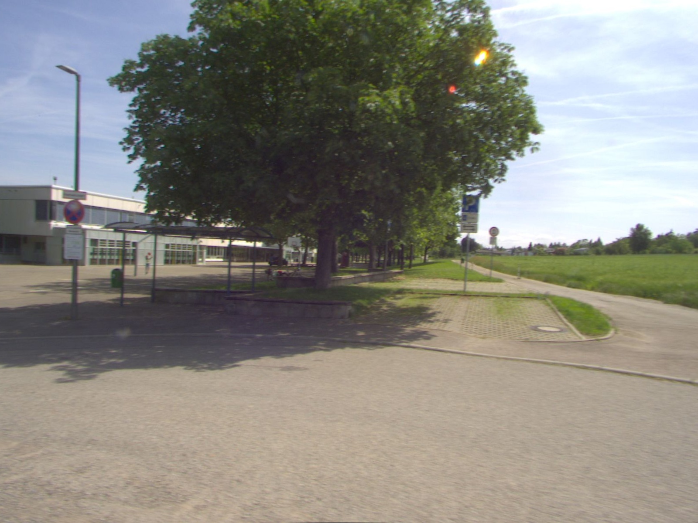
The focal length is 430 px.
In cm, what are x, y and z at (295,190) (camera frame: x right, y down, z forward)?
(-120, -154, 965)

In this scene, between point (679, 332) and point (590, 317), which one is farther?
point (590, 317)

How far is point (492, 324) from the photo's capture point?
1028 centimetres

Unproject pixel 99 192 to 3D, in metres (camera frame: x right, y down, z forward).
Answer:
(-29.23, -7.73, 49.51)

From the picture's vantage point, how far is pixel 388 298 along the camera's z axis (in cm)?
1419

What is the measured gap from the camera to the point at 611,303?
15194mm

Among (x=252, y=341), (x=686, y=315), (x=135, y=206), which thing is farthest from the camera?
(x=135, y=206)

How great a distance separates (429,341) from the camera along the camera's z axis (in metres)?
8.12

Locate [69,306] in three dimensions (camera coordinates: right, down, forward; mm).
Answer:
(-8779, 1358, 13191)

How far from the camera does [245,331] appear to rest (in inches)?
368

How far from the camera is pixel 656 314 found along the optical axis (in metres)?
12.4

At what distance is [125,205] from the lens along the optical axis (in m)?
53.2

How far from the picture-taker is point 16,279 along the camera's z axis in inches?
884

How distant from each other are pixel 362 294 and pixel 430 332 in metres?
4.62

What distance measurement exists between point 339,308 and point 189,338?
375cm

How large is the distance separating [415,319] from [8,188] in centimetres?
5401

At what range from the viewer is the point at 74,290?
18.0 m

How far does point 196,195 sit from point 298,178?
2562mm

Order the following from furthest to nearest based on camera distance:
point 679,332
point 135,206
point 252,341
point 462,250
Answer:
point 135,206 > point 462,250 > point 679,332 > point 252,341

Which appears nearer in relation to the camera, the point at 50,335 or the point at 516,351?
the point at 516,351

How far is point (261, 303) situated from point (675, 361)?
8.84 metres

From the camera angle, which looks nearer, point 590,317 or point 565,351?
point 565,351

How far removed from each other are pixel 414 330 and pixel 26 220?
177 feet
